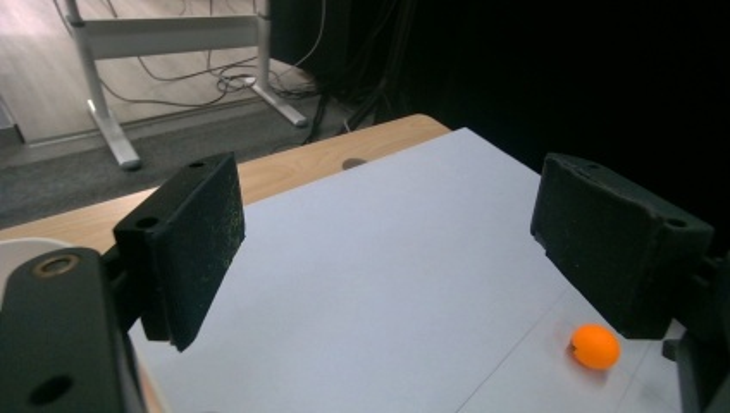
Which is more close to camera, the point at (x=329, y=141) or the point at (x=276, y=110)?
point at (x=329, y=141)
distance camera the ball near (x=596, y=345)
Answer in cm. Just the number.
34
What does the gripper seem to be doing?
Probably getting ready to pick up a ball
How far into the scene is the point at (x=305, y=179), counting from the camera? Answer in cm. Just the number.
53
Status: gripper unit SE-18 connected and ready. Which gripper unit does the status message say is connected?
SE-18
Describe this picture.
A dark two-fingered gripper is held open over a table covered with a white sheet, with a small orange ball at the lower right and cables on the floor behind.
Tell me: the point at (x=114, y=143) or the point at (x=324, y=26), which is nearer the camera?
point at (x=114, y=143)
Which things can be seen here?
An orange ball, a white sheet on a wooden table, two dark gripper fingers, part of a pale rounded object, cables and metal furniture legs.
